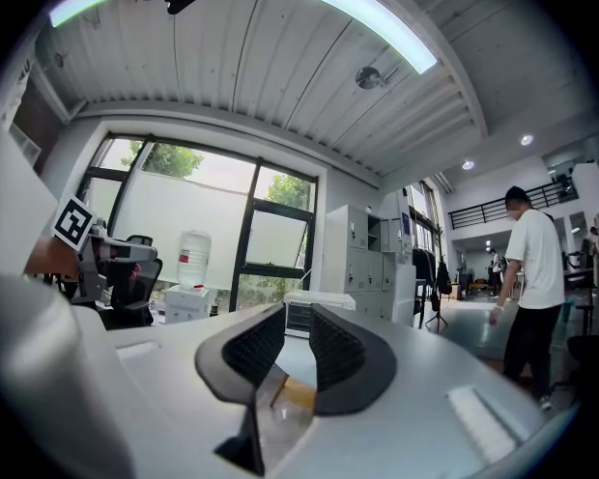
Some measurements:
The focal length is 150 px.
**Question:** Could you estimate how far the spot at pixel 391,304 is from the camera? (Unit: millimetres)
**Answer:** About 1604 millimetres from the camera.

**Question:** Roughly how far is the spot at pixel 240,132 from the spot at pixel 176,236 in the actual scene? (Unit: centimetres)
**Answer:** About 144.2 centimetres apart.

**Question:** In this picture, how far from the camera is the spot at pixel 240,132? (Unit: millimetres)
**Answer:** 1462 millimetres or so.

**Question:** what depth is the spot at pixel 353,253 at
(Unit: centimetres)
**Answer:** 140.2 centimetres.

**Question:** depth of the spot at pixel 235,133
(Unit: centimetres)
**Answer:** I'd estimate 143.5 centimetres.

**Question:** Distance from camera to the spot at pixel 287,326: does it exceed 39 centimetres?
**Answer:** yes

